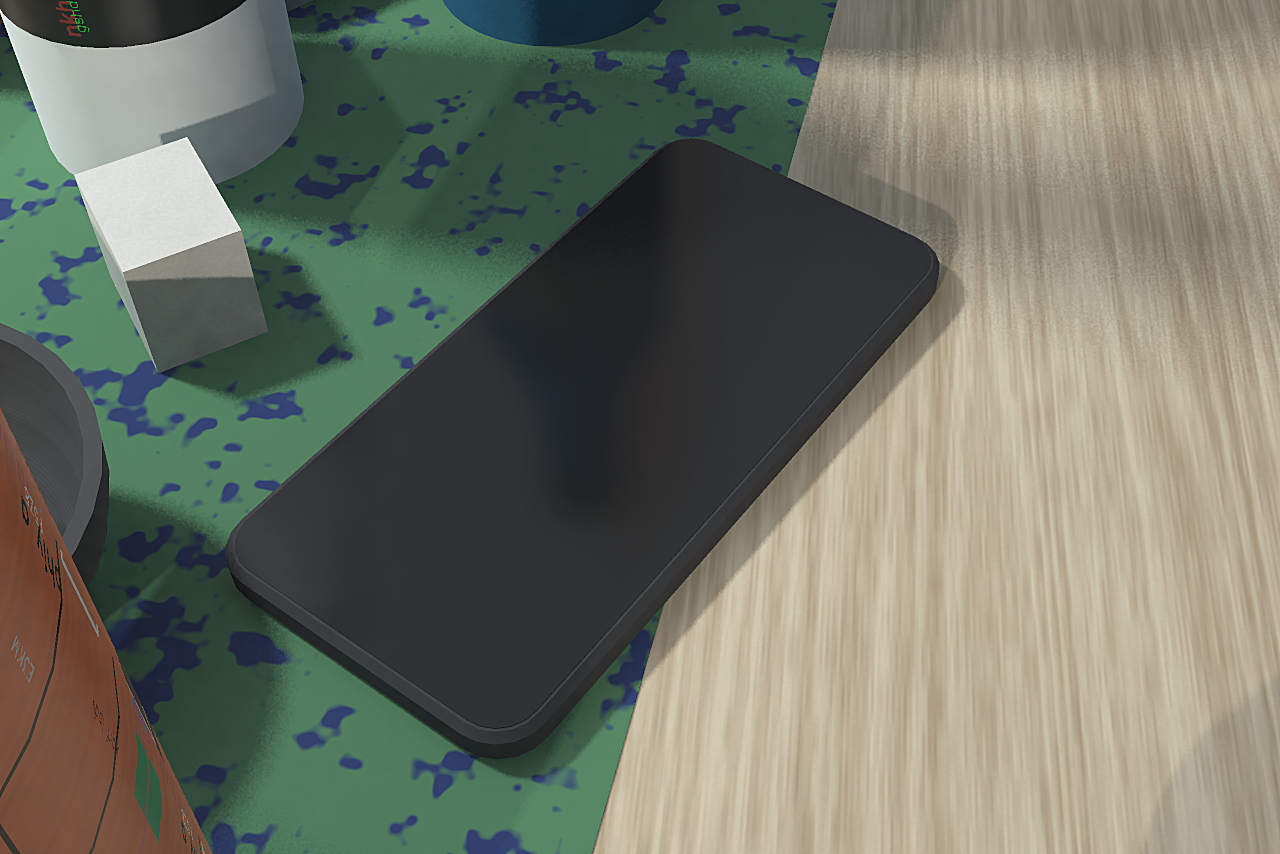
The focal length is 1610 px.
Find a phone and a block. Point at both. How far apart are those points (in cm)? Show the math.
Phone: at (580, 443), depth: about 30.4 cm
Block: at (173, 253), depth: about 30.9 cm
Gap across the image: about 8.6 cm
Depth gap = 30.9 - 30.4 = 0.5 cm
Straight-line distance = sqrt(gap across the image^2 + depth gap^2) = sqrt(8.6^2 + 0.5^2) = 8.6 cm
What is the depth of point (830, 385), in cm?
31.3
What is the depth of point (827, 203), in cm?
34.7
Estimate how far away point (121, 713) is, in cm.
15.2
